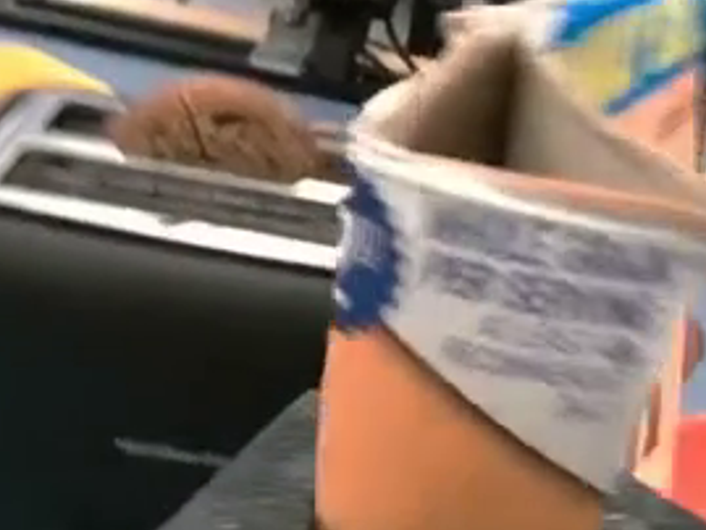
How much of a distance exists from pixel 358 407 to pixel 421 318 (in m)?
0.010

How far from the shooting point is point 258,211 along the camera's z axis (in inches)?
12.57

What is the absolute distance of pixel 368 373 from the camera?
67 millimetres

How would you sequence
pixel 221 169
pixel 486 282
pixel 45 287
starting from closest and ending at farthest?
pixel 486 282 < pixel 45 287 < pixel 221 169

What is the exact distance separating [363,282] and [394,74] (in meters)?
0.826

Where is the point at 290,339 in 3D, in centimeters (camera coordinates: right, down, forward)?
(-2.2, 2.6, 29.7)

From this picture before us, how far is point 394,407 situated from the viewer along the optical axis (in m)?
0.066

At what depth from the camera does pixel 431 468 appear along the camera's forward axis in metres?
0.067

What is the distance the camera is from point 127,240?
295mm

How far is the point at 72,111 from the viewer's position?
1.166ft

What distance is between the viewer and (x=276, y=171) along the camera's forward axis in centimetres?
35.3

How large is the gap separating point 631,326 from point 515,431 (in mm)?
12

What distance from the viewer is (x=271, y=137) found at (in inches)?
13.76

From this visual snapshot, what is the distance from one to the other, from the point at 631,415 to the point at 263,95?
11.82 inches

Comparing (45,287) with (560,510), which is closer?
(560,510)

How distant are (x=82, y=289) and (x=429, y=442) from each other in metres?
0.245

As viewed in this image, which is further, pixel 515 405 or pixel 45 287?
pixel 45 287

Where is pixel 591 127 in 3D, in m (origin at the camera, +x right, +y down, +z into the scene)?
(0.017, -0.010, 0.062)

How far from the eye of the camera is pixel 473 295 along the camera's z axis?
6.1 centimetres

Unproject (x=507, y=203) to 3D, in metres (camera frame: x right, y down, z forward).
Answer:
(0.010, -0.004, 0.058)

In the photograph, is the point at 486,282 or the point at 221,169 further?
the point at 221,169

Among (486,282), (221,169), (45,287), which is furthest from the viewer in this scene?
(221,169)
